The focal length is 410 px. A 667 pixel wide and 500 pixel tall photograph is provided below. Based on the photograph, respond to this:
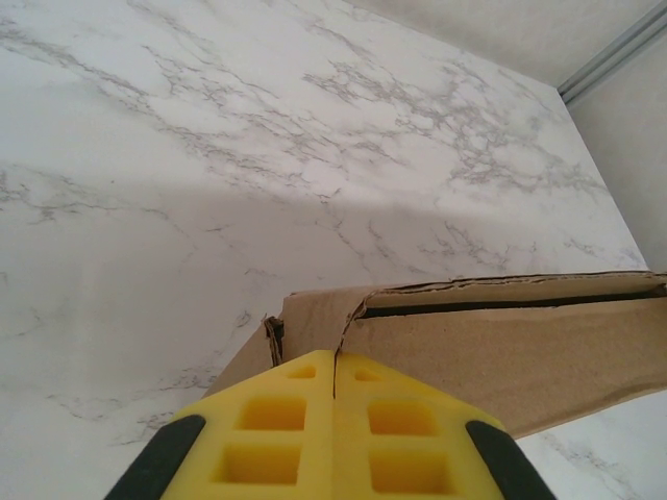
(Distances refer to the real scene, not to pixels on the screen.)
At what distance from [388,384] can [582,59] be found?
889 millimetres

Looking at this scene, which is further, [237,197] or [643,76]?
[643,76]

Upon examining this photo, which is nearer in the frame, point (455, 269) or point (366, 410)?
point (366, 410)

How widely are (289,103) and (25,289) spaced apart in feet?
0.891

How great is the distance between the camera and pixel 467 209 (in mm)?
462

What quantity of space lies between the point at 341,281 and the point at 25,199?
22.3cm

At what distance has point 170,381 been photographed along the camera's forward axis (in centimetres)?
24.5

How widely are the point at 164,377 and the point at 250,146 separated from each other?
202 millimetres

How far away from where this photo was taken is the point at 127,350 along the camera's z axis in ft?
0.791

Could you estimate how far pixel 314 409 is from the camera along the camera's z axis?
67 mm

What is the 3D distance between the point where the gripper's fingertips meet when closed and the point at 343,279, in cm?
24.4

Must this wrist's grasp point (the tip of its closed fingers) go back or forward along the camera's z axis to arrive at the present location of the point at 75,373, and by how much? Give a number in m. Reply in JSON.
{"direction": "forward", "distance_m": 0.129}

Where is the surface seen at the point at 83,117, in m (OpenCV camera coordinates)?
(-0.180, -0.095, 0.293)

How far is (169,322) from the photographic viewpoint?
259 millimetres

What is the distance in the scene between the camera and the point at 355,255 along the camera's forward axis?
356 mm

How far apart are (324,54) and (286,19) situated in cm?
5.8

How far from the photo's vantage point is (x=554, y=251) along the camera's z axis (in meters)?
0.512

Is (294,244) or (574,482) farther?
(574,482)

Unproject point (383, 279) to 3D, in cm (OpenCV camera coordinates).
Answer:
(4.5, 2.8, 35.9)

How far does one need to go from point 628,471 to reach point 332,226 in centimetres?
37.9

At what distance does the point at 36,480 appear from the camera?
0.650ft

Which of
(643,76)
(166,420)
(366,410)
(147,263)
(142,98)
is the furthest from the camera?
(643,76)

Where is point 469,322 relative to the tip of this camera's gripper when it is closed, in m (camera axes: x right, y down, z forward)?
(0.053, -0.001, 0.064)

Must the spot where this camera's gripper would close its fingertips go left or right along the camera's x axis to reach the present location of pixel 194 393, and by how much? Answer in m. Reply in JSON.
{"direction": "left", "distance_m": 0.085}

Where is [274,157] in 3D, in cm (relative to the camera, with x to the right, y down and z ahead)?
(-5.1, -8.0, 36.1)

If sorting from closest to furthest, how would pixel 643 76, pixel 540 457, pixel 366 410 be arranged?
1. pixel 366 410
2. pixel 540 457
3. pixel 643 76

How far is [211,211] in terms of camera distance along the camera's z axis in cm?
30.8
